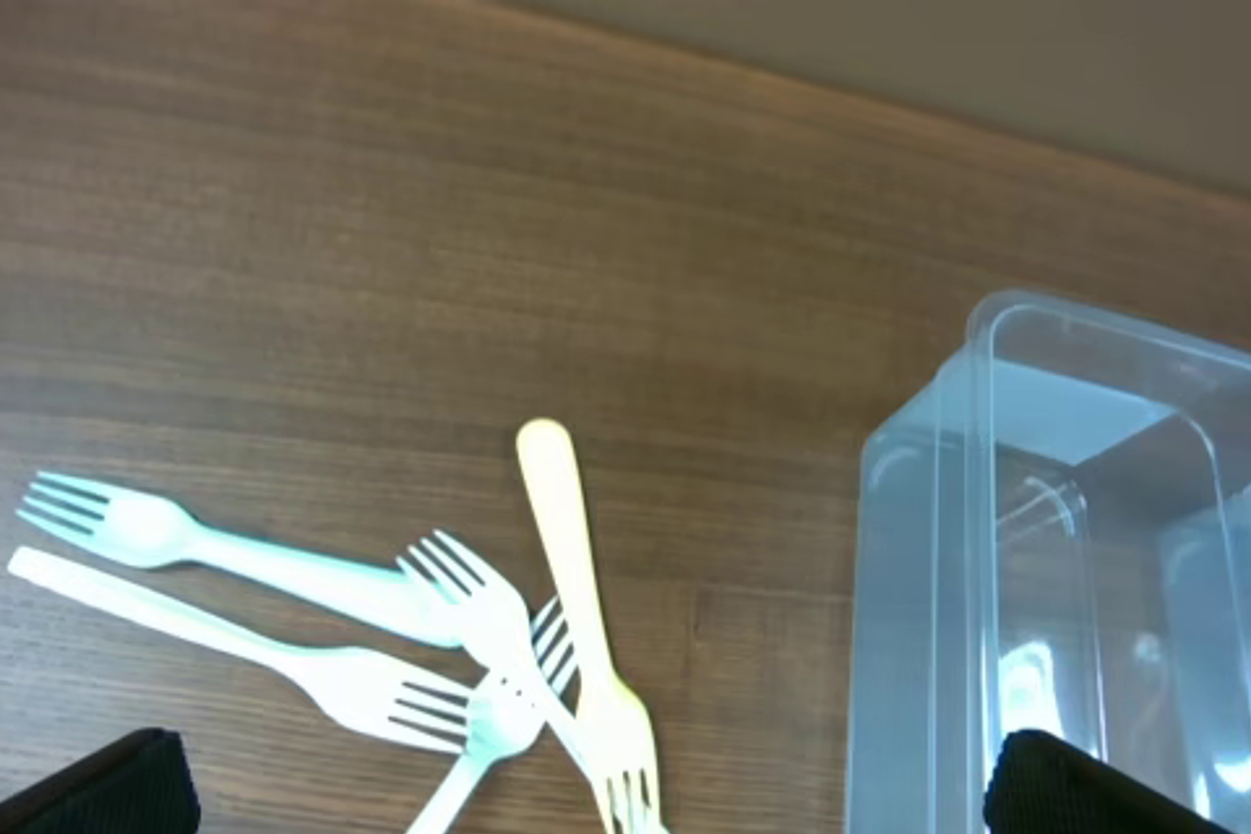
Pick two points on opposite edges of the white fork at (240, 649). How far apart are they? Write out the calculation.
Real span: about 16.3 cm
Opposite edges: (11, 573), (464, 724)
Span in the image = sqrt((464 - 11)^2 + (724 - 573)^2) = 478 px
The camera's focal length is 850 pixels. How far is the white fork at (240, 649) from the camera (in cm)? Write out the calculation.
Depth = focal length * real span / span in the image = 850 * 16.3 / 478 = 29.0 cm
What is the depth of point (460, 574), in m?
0.315
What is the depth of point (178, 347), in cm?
32.7
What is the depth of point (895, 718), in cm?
29.5
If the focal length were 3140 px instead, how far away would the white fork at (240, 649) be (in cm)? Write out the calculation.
Depth = focal length * real span / span in the image = 3140 * 16.3 / 478 = 107.1 cm
